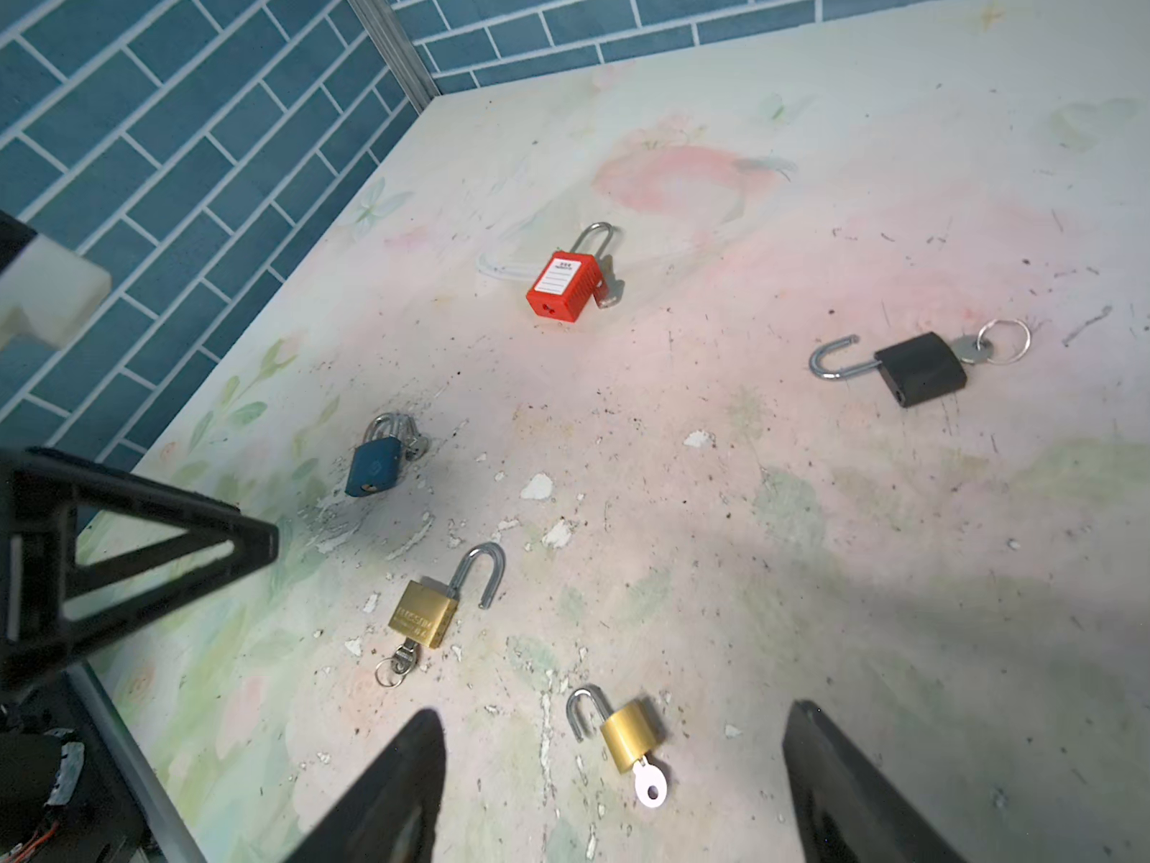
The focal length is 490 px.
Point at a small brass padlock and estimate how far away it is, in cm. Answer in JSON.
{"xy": [425, 609], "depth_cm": 27.8}
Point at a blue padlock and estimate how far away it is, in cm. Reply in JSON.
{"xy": [392, 444], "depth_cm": 35.3}
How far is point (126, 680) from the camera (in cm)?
35.9
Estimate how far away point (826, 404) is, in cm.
25.8
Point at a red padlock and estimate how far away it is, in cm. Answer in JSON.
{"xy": [569, 282], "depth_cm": 35.2}
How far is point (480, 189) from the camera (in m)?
0.51
